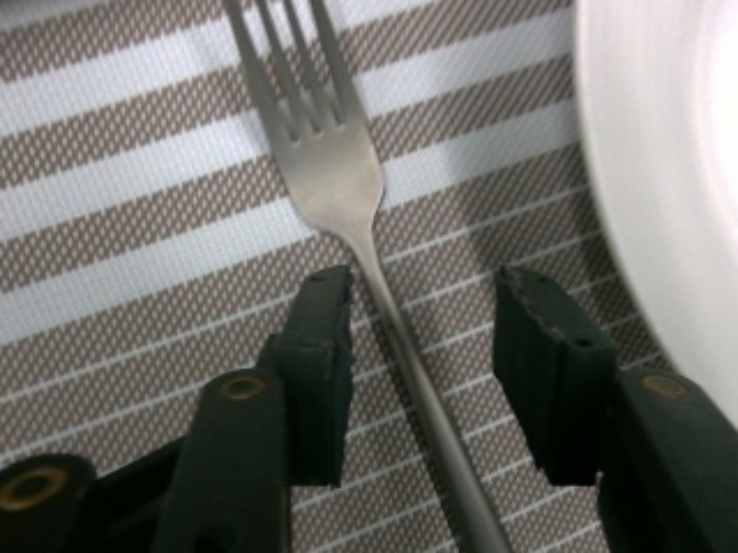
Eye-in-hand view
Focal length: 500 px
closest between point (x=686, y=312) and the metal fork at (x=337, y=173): point (x=686, y=312)
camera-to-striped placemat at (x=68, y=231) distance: 11.9 centimetres
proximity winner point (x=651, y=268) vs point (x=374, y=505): point (x=651, y=268)
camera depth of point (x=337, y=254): 12.5 centimetres
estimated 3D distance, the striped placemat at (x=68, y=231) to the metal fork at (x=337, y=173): 6.5 centimetres
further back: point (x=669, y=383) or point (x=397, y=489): point (x=397, y=489)
